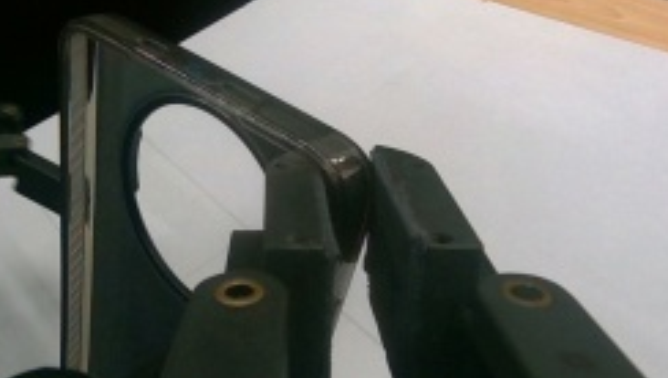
closer: pixel (x=351, y=53) or pixel (x=99, y=220)	pixel (x=99, y=220)
pixel (x=565, y=173) distance from lens	36.8 centimeters
nearer the camera, pixel (x=130, y=168) or pixel (x=318, y=56)	pixel (x=130, y=168)
